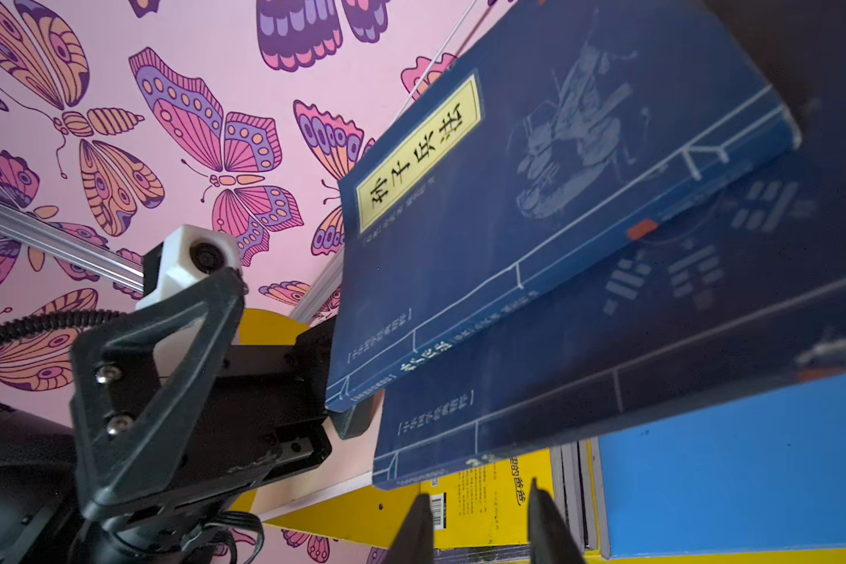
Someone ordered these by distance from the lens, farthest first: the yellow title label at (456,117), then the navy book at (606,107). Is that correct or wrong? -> correct
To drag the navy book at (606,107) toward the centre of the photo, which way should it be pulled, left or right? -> left
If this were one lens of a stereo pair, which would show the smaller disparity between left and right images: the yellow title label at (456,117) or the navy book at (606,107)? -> the yellow title label
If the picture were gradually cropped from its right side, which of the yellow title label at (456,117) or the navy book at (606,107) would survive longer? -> the yellow title label
